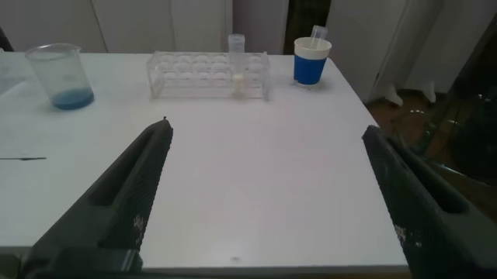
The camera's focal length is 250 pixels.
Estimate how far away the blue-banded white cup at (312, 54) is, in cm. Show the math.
Physical size ≈ 9.9 cm
Edge pixels: (311, 84), (313, 38)
Apparent size = √((313 − 311)² + (84 − 38)²) = 46 px
Distance from the camera = focal length × physical size / apparent size = 250 × 9.9 / 46 = 53.8 cm
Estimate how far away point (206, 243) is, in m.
0.287
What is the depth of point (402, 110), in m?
1.736
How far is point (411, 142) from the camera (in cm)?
149.3
